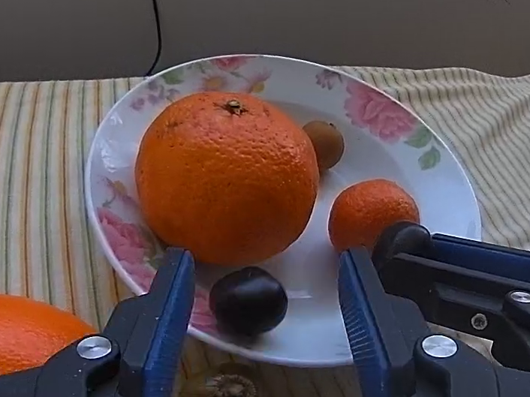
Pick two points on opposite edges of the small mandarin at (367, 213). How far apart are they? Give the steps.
True span ≈ 3.8 cm
Edge pixels: (329, 237), (405, 191)
Span in the image = √((405 − 329)² + (237 − 191)²) = 89 px
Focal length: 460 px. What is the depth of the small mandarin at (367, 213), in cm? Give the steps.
Distance from the camera = focal length × true span ÷ span in the image = 460 × 3.8 ÷ 89 = 19.6 cm
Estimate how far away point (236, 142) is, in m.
0.162
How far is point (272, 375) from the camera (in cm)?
15.9
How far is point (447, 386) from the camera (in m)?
0.066
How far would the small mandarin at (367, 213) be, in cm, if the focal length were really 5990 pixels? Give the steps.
Distance from the camera = focal length × true span ÷ span in the image = 5990 × 3.8 ÷ 89 = 255.8 cm
